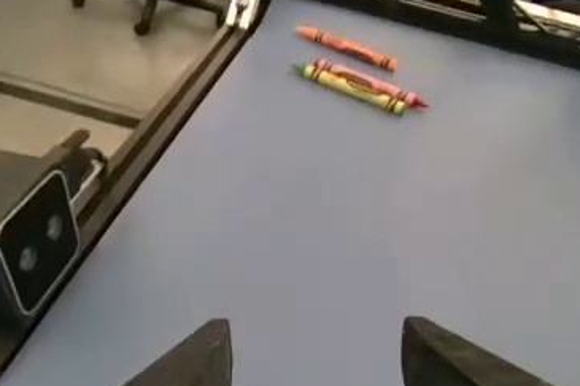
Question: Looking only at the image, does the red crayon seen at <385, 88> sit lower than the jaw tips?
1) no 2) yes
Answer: 1) no

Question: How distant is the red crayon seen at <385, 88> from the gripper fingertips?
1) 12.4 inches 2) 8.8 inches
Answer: 1) 12.4 inches

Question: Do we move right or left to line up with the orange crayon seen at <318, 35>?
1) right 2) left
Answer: 1) right

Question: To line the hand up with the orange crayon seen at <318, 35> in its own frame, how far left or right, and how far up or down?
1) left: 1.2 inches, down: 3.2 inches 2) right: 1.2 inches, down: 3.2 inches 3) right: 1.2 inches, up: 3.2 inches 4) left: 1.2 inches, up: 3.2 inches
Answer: 3) right: 1.2 inches, up: 3.2 inches

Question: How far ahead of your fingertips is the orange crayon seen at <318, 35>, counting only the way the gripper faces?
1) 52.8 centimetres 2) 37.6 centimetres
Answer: 2) 37.6 centimetres

